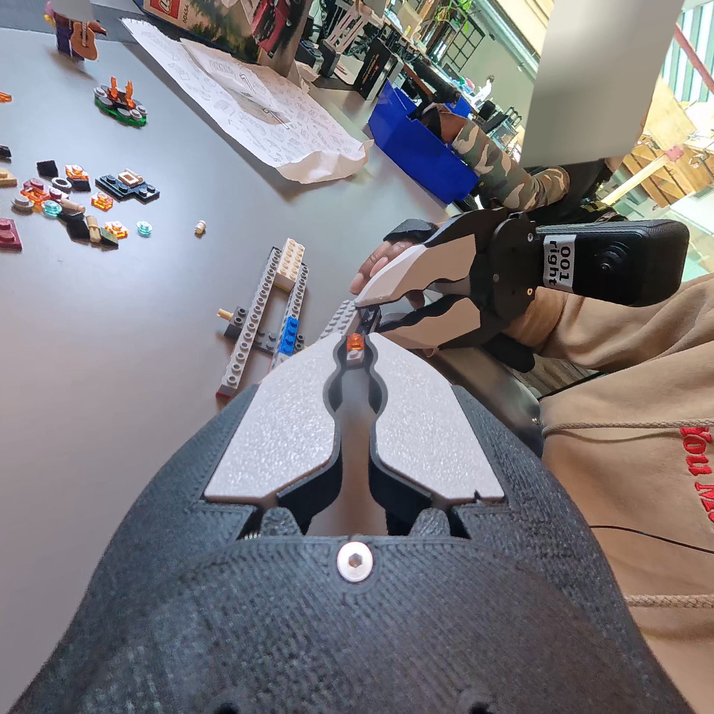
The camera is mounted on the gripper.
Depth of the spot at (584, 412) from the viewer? approx. 306 mm
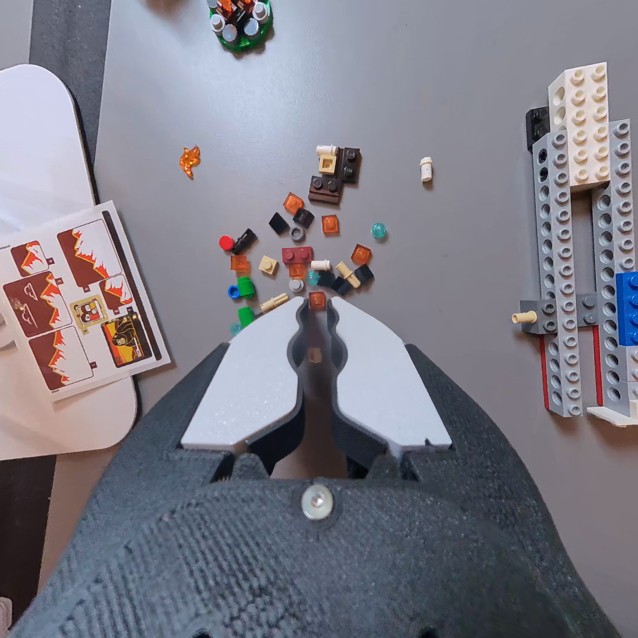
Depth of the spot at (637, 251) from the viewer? approx. 126 mm
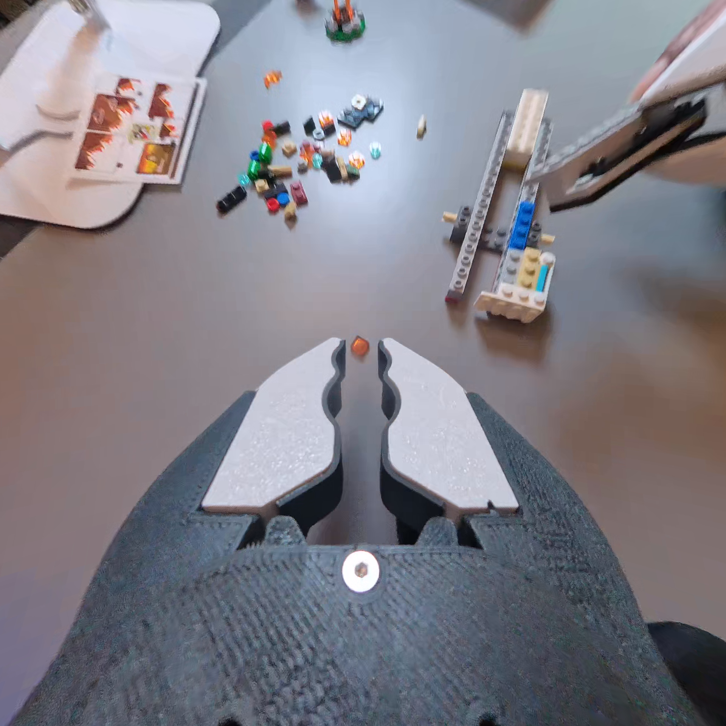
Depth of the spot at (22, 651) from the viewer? approx. 149 mm
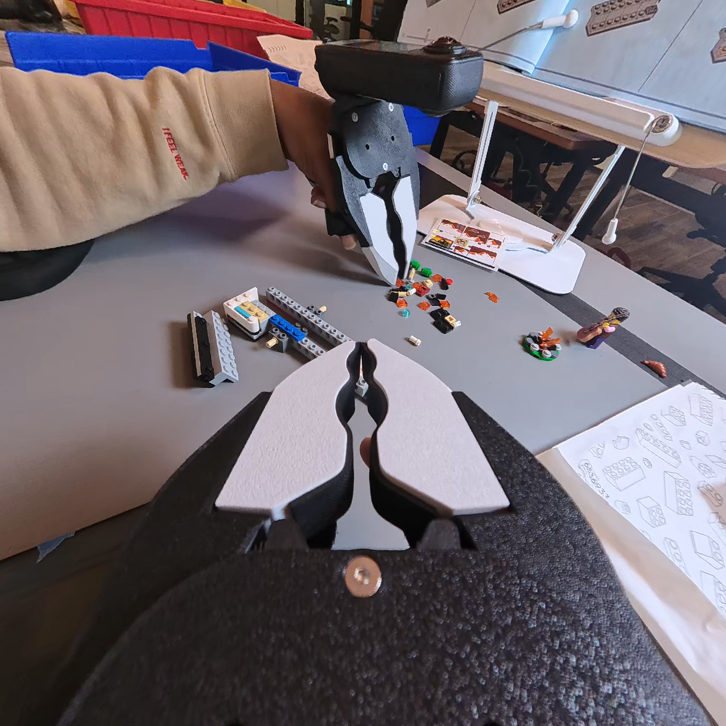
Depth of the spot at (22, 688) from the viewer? approx. 108 mm
